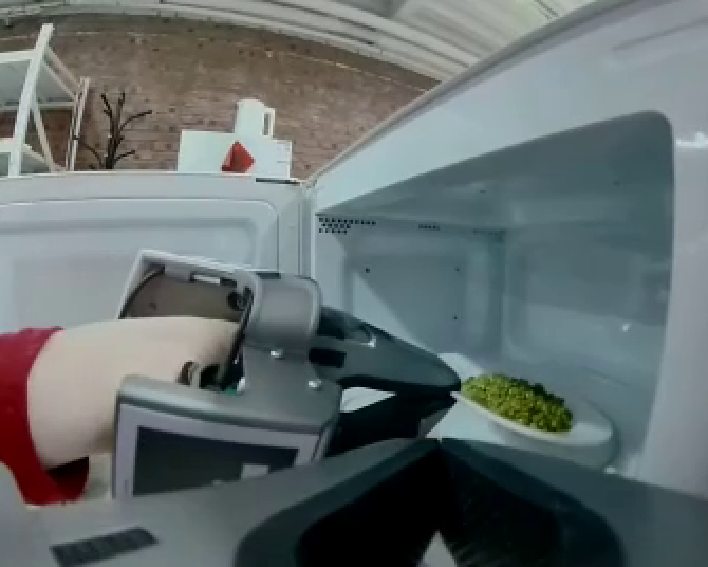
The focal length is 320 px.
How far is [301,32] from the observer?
178.7 centimetres

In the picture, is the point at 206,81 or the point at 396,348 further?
the point at 206,81

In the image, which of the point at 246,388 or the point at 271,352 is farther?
the point at 271,352

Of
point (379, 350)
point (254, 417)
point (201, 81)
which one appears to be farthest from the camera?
point (201, 81)

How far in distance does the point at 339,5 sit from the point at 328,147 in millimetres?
882

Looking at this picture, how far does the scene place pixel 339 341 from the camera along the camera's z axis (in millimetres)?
155

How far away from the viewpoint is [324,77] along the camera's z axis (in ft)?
6.516

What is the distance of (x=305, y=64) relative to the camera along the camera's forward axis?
6.348 ft

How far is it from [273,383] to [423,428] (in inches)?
4.00

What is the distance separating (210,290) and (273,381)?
0.069 metres

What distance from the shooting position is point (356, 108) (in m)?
2.081

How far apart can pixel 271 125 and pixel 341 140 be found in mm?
680

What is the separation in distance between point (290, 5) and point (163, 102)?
927mm

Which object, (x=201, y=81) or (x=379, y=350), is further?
(x=201, y=81)

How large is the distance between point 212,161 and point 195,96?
2.792 ft

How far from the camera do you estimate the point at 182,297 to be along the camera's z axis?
0.512 ft

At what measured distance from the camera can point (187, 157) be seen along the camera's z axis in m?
1.262

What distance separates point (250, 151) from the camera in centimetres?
134.7

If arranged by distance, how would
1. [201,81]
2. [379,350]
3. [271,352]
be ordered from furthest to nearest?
[201,81], [379,350], [271,352]

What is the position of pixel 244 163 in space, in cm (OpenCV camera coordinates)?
(-48.5, -50.5, 134.1)

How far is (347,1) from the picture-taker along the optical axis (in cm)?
183.5

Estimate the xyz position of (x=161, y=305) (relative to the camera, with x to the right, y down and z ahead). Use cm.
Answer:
(-9.4, 1.1, 15.1)

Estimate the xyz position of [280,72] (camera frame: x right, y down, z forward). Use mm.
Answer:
(-534, -1351, 1893)
